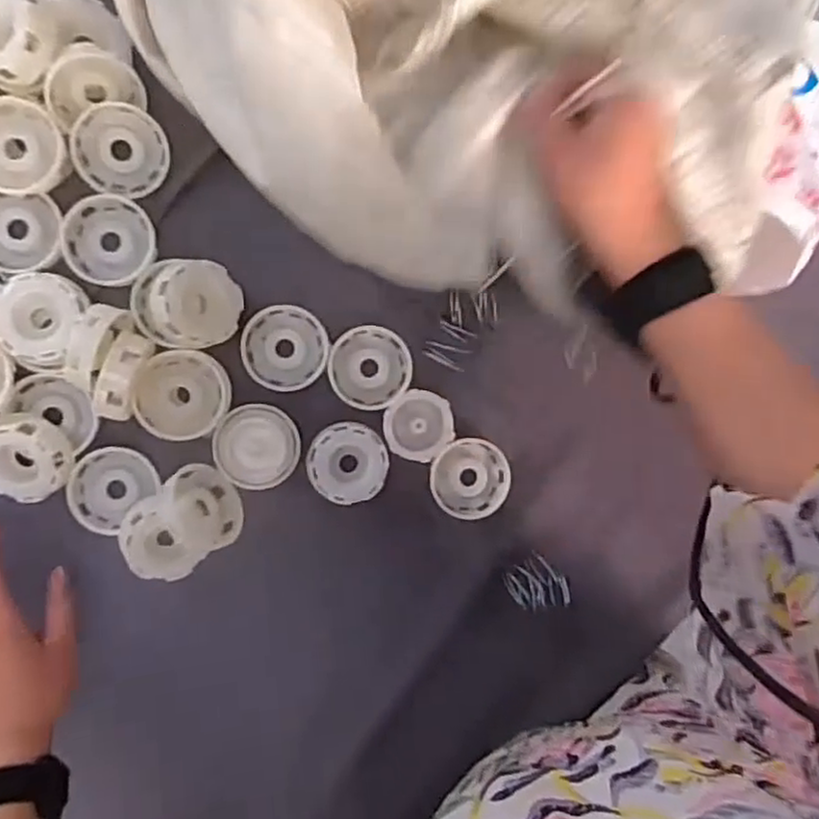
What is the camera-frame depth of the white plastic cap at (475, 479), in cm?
55.4
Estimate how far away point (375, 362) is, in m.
0.531
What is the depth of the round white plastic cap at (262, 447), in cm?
50.9
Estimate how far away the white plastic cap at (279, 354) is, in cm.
52.4
